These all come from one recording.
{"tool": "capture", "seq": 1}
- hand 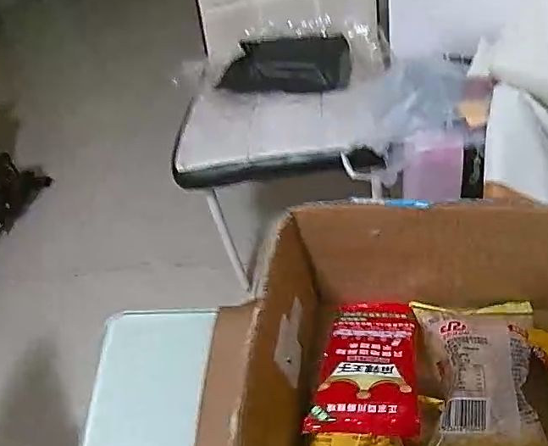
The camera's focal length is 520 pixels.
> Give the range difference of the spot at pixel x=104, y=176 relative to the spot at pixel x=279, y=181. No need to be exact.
9 in
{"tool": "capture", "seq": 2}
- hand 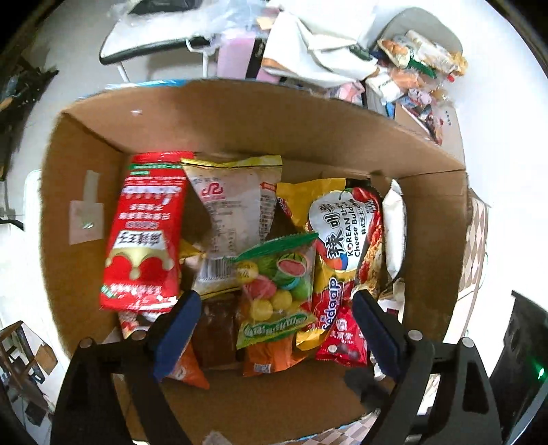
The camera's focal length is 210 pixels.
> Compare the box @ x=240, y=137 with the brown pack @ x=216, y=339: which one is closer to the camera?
the box
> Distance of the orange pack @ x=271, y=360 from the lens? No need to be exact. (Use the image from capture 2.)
7 in
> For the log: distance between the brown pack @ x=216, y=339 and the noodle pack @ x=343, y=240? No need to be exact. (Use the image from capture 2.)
6 in
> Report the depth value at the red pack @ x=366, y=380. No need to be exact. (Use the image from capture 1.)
11 in
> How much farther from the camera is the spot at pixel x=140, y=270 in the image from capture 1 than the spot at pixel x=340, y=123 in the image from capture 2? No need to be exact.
49 in
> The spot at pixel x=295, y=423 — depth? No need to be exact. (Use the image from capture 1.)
12 in
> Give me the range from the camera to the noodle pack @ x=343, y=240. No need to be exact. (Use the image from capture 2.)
7 in
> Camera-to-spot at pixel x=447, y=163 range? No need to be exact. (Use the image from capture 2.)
5 in
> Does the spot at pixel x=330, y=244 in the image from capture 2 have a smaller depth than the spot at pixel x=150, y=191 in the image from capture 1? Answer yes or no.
yes
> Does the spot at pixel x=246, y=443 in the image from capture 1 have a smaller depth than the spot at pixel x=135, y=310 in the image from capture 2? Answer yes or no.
no
